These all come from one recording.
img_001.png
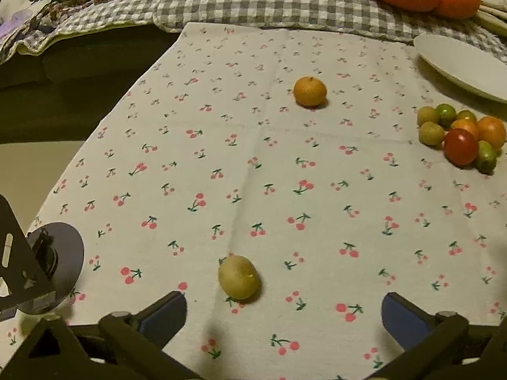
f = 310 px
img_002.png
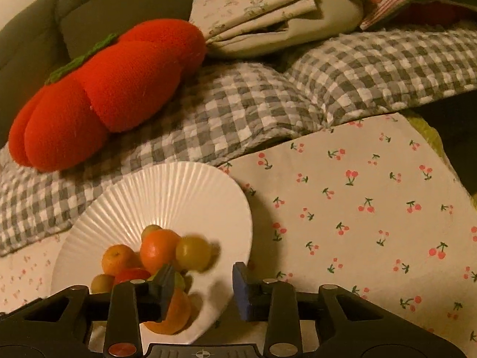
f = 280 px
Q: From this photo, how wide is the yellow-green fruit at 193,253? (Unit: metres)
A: 0.029
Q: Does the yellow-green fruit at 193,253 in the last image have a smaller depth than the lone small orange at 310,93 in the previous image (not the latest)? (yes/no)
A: Yes.
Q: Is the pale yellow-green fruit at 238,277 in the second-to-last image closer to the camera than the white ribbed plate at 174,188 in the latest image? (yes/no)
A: Yes.
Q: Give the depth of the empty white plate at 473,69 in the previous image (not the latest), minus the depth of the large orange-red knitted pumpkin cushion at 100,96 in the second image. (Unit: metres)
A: 0.132
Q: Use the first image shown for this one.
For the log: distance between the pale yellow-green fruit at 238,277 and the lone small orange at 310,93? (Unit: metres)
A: 0.221
